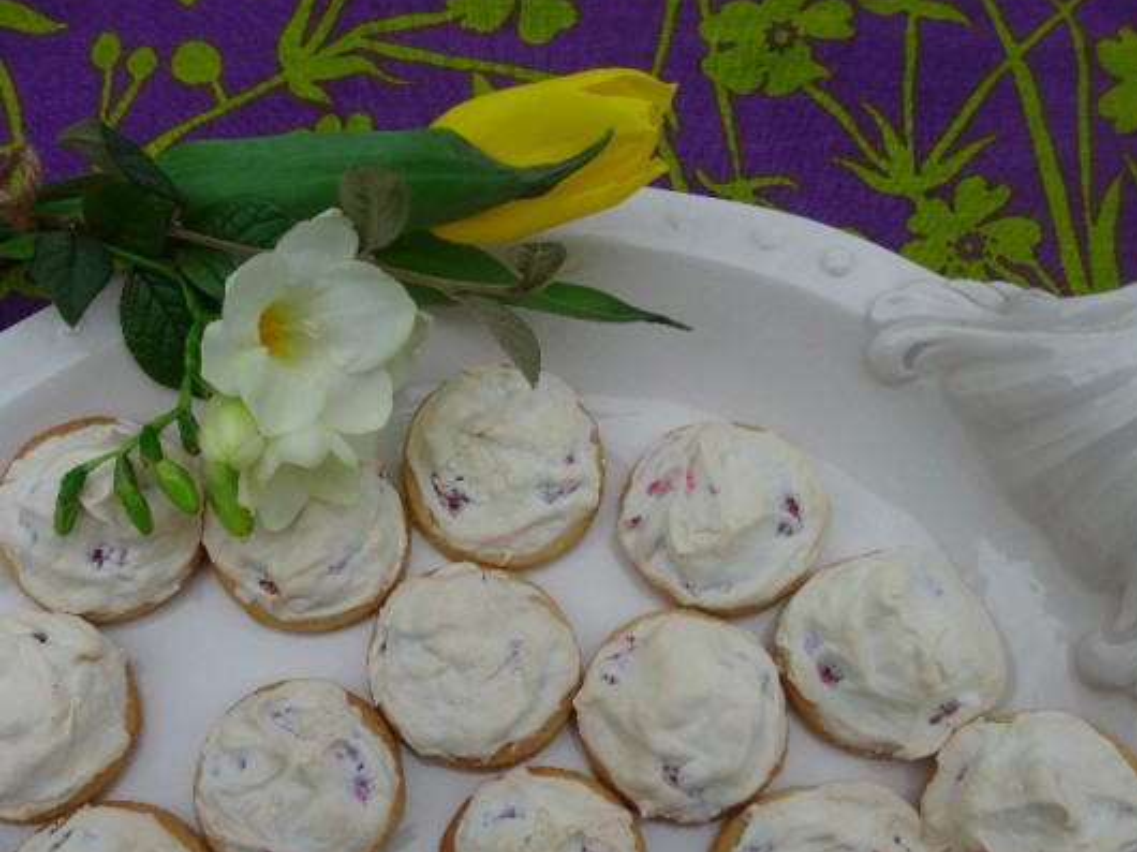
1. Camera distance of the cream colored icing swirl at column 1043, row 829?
48.1 centimetres
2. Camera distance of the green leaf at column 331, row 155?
47.9 centimetres
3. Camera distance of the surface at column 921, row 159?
57.3 centimetres
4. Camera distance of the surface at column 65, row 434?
49.1 centimetres
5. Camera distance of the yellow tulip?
47.8 centimetres
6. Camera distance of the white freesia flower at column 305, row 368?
43.9 centimetres
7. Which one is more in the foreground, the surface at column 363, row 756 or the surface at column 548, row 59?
the surface at column 363, row 756
